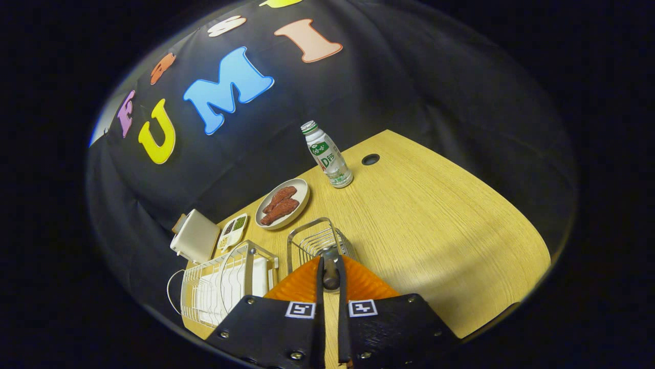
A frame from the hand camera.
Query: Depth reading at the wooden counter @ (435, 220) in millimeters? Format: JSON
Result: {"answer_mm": 219}
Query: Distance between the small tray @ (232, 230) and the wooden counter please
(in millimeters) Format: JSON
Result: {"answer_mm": 603}
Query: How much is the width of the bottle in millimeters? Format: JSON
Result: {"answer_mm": 58}
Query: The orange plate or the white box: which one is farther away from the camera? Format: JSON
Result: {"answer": "white box"}
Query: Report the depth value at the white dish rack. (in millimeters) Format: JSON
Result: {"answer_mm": 290}
